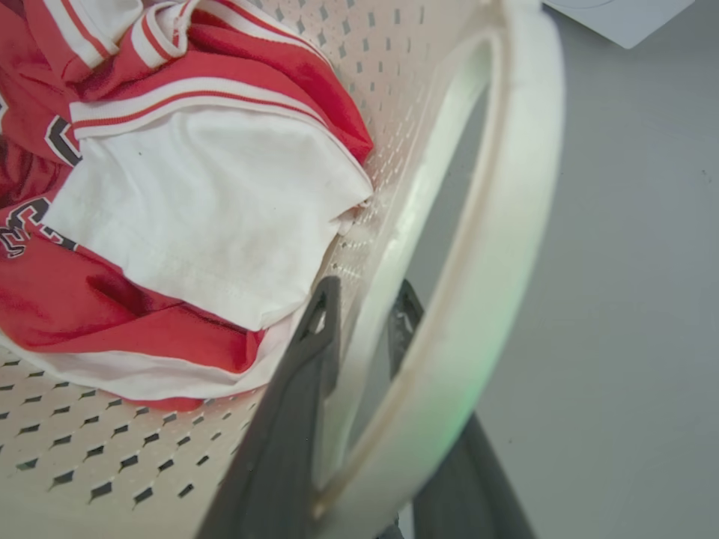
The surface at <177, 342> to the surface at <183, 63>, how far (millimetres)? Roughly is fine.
154
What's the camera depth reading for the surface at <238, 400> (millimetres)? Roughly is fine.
212
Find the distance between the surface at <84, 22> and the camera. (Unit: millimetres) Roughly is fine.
184
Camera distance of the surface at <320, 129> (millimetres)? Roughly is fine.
204
